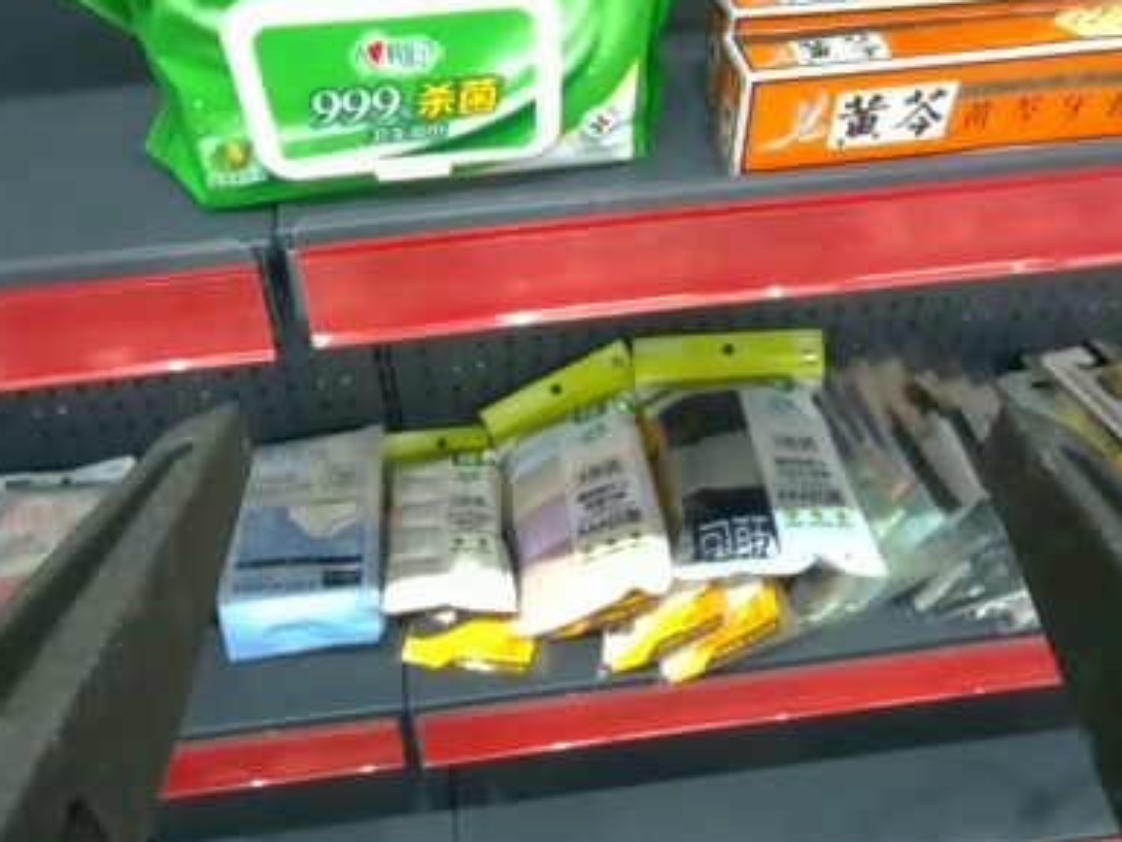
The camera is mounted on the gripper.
1. Is the white pack seen at x=447, y=557 closer to the camera or farther from it than the green wipes pack seen at x=362, y=65?
Farther
2. To head to the white pack seen at x=447, y=557, should the green wipes pack seen at x=362, y=65 move down or up in the image?
Down
3. Is the white pack seen at x=447, y=557 skinnier than 0.06 metres?
Nope
4. Camera stays still; the green wipes pack seen at x=362, y=65 moves. Right or left to be horizontally centred?
Right
